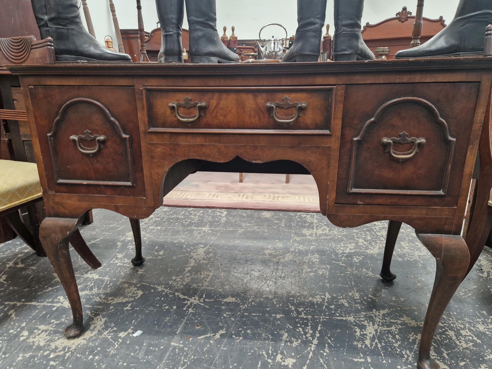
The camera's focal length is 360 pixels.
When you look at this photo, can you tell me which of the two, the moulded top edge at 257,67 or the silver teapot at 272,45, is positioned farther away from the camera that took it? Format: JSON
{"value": "silver teapot"}
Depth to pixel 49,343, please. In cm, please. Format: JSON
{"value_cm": 113.2}
